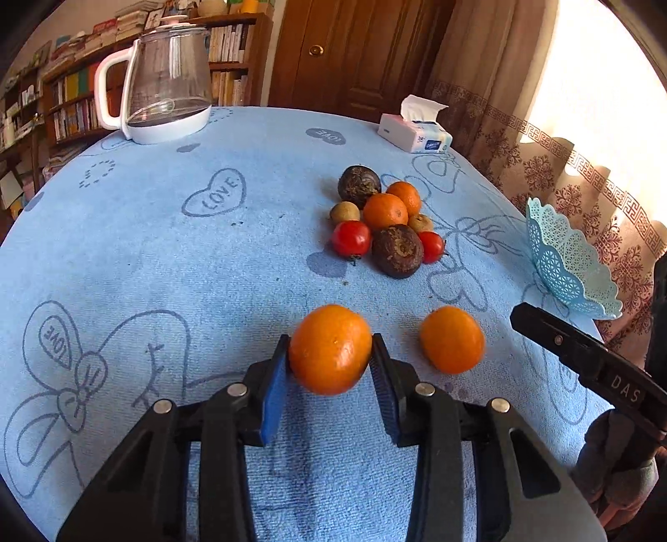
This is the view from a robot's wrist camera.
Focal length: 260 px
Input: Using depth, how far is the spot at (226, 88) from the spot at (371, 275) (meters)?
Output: roughly 1.236 meters
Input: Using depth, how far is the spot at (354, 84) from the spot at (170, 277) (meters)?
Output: roughly 1.391 meters
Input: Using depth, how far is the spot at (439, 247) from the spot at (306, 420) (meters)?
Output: roughly 0.163 meters
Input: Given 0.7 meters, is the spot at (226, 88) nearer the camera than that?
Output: no
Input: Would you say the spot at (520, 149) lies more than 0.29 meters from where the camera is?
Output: yes
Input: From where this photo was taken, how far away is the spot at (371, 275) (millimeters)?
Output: The depth is 189 millimeters.
